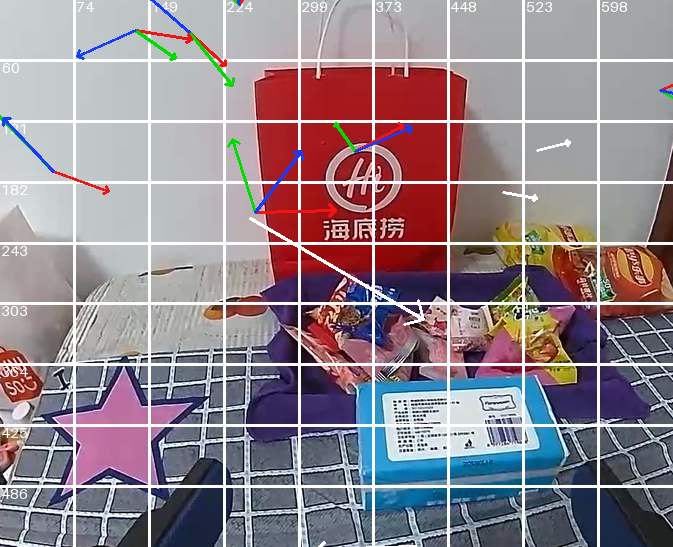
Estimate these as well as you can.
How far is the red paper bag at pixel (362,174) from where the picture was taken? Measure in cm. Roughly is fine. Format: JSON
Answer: {"result_cm": 50}
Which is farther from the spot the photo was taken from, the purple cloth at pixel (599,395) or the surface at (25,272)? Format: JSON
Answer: {"result": "surface at (25,272)"}
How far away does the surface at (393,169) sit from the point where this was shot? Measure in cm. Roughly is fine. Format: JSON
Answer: {"result_cm": 50}
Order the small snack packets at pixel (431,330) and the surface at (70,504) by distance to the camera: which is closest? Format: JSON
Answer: {"result": "surface at (70,504)"}
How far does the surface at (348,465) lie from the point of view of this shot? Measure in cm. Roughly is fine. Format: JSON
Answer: {"result_cm": 35}
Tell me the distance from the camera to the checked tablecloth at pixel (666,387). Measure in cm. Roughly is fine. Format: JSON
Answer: {"result_cm": 39}
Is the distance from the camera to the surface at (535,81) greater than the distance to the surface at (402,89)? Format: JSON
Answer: {"result": true}
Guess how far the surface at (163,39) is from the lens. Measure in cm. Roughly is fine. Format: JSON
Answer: {"result_cm": 50}
